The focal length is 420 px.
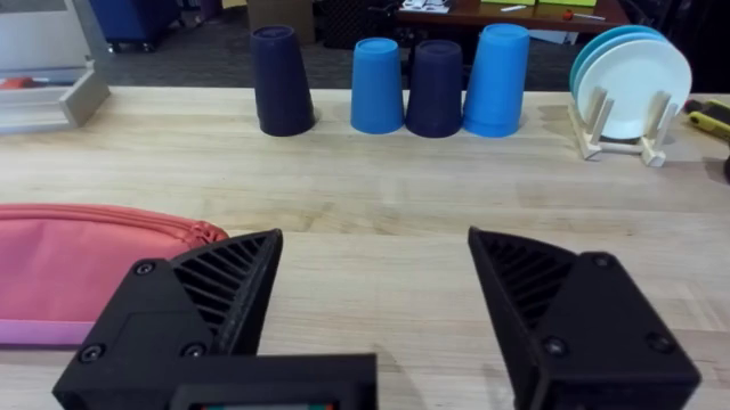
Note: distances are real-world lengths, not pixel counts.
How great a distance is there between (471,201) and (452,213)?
3.1 centimetres

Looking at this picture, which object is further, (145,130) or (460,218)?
(145,130)

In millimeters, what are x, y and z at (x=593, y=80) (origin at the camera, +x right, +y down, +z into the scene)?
(258, -137, 481)

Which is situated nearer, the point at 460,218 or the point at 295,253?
the point at 295,253

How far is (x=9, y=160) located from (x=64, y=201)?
0.137 m

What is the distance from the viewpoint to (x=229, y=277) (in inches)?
5.88

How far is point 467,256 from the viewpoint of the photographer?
14.94 inches

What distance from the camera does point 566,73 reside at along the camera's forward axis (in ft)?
8.842

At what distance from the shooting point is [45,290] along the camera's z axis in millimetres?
296

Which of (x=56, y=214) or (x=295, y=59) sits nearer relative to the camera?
(x=56, y=214)

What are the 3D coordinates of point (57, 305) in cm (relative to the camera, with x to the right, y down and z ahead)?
(-22.2, 7.6, 29.6)

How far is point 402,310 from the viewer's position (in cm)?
33.7

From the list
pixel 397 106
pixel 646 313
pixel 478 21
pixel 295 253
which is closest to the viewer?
pixel 646 313

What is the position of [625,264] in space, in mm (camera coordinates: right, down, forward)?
(226, 58, 369)

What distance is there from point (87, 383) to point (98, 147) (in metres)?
0.527

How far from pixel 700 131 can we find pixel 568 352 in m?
0.584

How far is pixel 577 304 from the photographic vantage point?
0.120 m

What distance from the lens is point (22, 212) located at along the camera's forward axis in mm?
306

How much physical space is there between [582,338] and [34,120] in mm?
696

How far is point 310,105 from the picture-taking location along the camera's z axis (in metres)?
0.550

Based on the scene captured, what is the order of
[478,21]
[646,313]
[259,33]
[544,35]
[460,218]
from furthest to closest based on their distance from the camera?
[544,35] > [478,21] > [259,33] > [460,218] > [646,313]

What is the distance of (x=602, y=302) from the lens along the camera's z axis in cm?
12.0

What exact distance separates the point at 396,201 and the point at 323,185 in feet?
0.277
